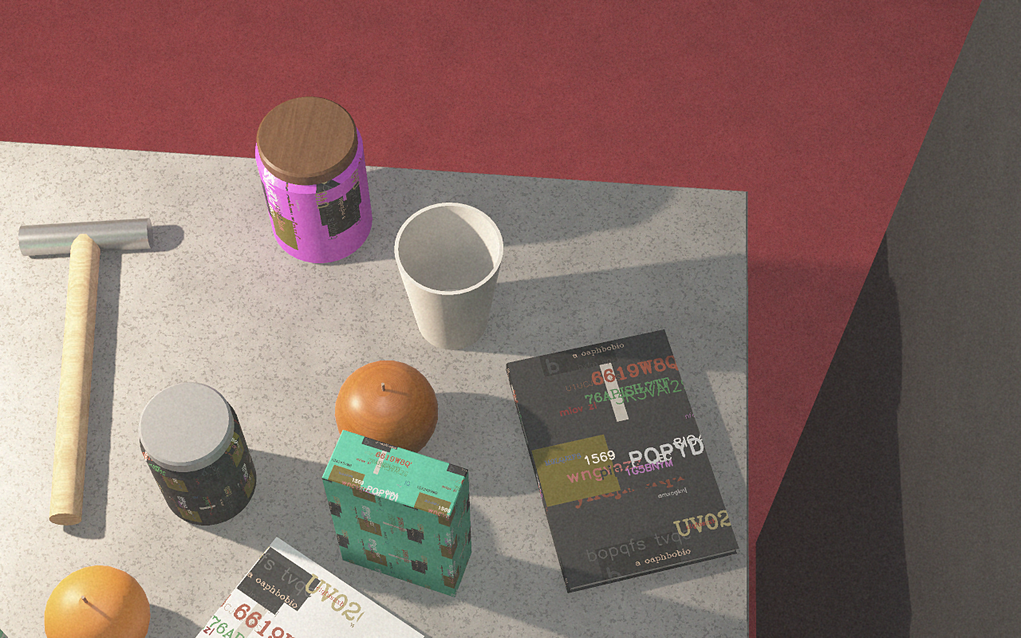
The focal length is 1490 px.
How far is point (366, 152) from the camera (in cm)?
243.9
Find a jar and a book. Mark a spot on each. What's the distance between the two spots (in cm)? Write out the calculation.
Jar: pixel (197, 453), depth ≈ 108.6 cm
Book: pixel (619, 461), depth ≈ 120.0 cm
Offset across the image ≈ 31.7 cm
Depth offset = 120.0 - 108.6 = 11.4 cm
Total distance = √(offset across the image² + depth offset²) = √(31.7² + 11.4²) = 33.7 cm
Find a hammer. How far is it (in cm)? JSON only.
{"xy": [78, 340], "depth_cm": 123.6}
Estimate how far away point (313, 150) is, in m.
1.20
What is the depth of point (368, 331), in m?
1.27
